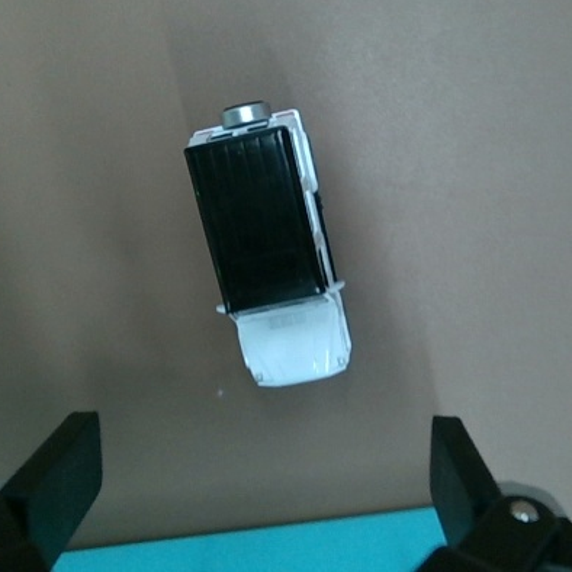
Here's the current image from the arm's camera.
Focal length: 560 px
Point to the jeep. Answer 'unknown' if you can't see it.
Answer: (266, 250)
